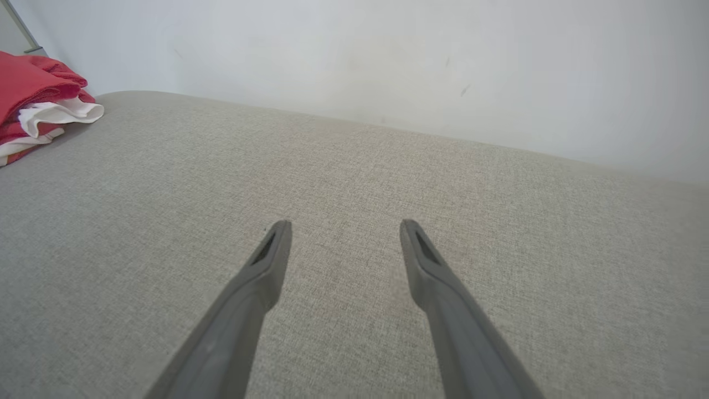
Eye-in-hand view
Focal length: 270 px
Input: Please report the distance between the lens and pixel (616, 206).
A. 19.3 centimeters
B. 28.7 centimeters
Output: A.
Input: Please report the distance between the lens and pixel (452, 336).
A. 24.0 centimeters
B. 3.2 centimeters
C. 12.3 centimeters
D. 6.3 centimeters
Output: D.
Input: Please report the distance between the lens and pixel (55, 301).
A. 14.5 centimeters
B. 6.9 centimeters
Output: A.
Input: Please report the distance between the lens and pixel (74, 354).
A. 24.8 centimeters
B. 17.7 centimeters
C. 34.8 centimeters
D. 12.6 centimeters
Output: D.
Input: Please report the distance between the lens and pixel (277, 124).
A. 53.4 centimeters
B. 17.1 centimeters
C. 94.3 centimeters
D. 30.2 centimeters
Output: D.
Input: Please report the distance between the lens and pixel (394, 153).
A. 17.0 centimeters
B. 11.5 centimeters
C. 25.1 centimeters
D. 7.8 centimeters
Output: C.
